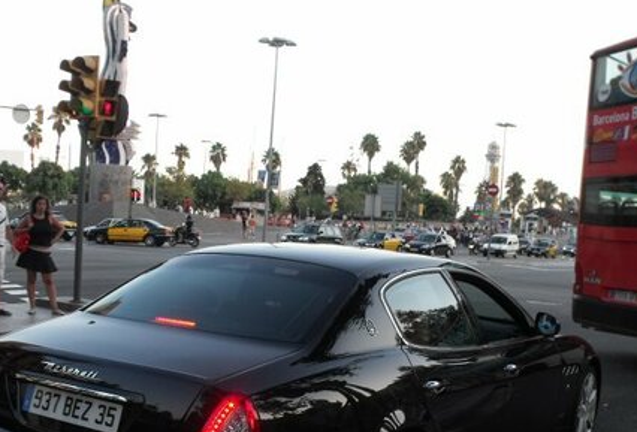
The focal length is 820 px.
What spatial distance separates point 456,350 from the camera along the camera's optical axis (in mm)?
4142

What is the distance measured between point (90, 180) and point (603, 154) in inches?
1544

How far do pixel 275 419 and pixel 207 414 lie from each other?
250 millimetres

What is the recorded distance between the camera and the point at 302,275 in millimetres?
3999

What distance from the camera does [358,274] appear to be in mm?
3922

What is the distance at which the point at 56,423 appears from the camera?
3.16 metres

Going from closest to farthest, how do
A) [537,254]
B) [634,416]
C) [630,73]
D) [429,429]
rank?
[429,429], [634,416], [630,73], [537,254]

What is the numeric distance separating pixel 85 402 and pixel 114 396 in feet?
0.49

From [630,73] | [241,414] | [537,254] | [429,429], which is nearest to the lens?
[241,414]

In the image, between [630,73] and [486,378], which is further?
[630,73]

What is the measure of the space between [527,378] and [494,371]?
467 mm

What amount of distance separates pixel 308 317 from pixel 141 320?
0.80m

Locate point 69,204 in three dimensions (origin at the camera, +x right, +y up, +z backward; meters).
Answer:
(-23.32, 1.08, -77.67)

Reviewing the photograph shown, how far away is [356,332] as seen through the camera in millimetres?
3594

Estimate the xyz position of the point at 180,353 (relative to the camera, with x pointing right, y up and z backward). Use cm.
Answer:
(-55, -55, -326)

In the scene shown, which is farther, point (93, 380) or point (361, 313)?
point (361, 313)

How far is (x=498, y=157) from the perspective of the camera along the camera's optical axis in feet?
211

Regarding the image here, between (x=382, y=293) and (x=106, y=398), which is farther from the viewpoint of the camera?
(x=382, y=293)

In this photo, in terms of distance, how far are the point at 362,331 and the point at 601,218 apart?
713 centimetres

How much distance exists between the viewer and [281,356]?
128 inches

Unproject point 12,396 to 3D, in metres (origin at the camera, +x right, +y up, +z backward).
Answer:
(-1.25, -0.74, -3.35)

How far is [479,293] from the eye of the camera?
15.9ft

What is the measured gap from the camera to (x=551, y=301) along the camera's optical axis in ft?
62.7
